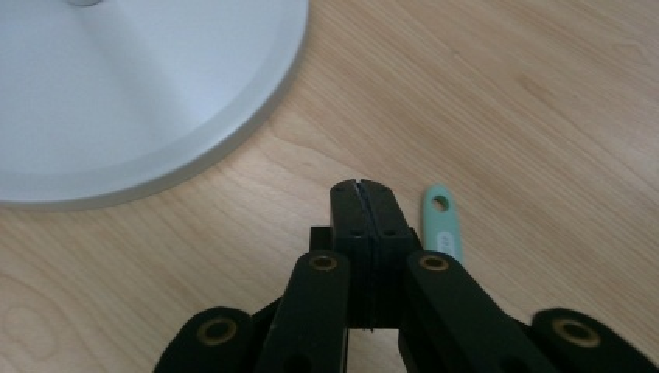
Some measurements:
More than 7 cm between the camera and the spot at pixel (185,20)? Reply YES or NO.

YES

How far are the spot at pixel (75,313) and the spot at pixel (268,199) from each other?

about 8 cm

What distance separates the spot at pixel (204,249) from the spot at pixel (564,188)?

about 16 cm

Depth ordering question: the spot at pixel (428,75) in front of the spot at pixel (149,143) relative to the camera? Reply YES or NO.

NO

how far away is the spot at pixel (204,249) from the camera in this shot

about 14 cm

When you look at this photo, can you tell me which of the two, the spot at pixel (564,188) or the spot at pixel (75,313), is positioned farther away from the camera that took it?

the spot at pixel (564,188)

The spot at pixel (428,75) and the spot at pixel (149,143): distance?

about 13 cm

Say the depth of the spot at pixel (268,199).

about 15 cm

